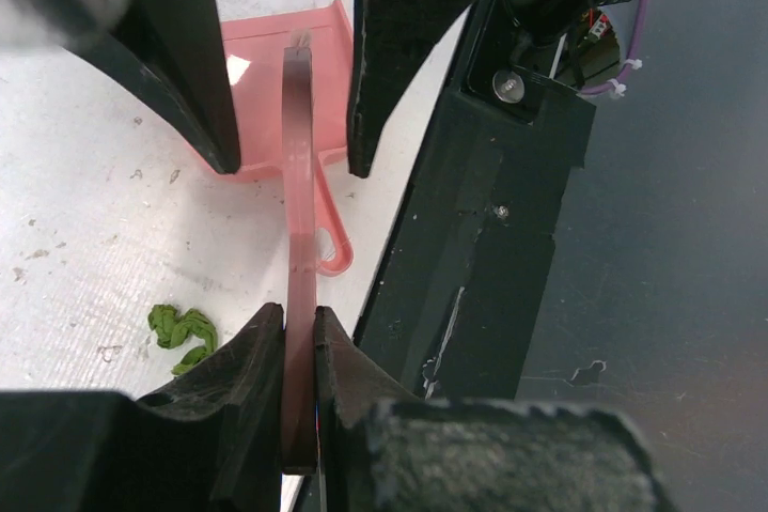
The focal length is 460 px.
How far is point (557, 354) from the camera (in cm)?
36.8
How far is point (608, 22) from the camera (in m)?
0.418
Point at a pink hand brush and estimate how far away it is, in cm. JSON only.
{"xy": [297, 191], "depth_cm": 14.8}
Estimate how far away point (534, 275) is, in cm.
37.2
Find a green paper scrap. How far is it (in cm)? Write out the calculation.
Position in the image: (183, 326)
Edge pixels: (158, 345), (209, 319)
Apparent size = √((209 − 158)² + (345 − 319)²) = 57 px
Actual size ≈ 3.5 cm
Depth = focal length × actual size ÷ apparent size = 460 × 3.5 ÷ 57 = 28.2 cm
